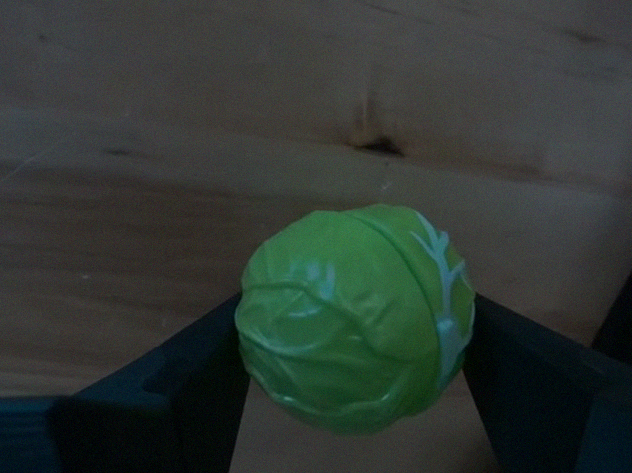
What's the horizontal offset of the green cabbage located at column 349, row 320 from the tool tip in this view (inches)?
0.2 left

